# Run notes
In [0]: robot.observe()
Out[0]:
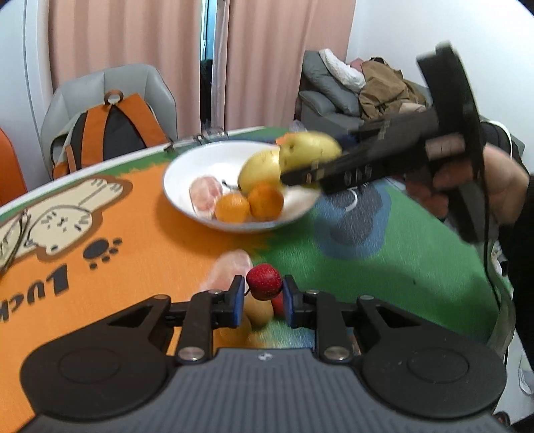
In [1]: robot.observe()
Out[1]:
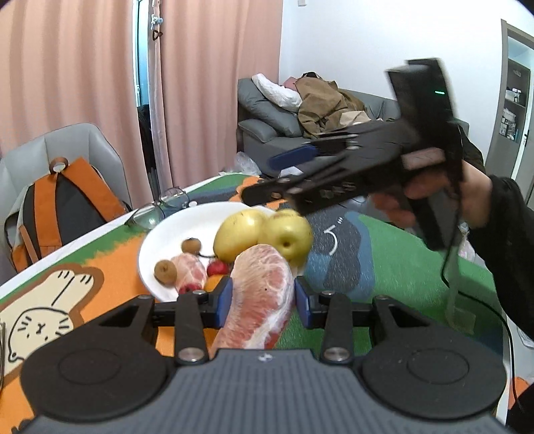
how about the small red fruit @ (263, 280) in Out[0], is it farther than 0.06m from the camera Yes
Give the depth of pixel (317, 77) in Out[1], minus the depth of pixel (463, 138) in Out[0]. 1.930m
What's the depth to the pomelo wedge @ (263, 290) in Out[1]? 0.130m
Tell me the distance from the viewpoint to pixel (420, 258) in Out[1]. 0.318m
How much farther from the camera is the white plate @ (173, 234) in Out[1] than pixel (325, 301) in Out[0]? 0.211m
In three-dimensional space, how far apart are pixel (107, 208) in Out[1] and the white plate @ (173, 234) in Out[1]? 0.347m
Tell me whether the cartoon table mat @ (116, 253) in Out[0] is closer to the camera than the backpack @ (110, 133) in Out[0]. Yes
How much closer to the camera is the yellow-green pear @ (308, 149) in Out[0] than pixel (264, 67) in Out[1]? 1.783m
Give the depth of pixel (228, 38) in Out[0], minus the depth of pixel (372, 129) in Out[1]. 1.041m
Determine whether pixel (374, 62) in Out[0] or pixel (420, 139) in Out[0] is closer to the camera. Pixel (420, 139) in Out[0]
